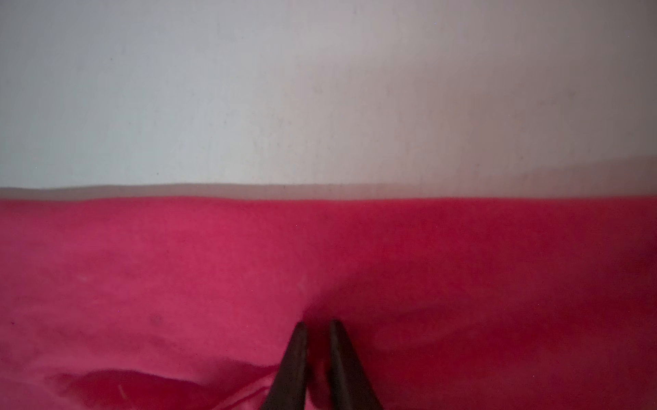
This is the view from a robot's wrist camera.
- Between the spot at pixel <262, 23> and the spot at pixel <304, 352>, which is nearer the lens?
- the spot at pixel <304, 352>
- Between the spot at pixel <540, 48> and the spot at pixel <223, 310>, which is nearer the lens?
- the spot at pixel <540, 48>
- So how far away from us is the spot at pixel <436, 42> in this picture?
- 3.3in
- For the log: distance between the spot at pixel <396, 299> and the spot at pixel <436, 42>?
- 3.5in
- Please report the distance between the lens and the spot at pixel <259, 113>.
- 4.1in
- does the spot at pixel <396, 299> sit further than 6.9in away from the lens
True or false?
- false
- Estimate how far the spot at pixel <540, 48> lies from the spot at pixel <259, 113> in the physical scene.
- 4.1in
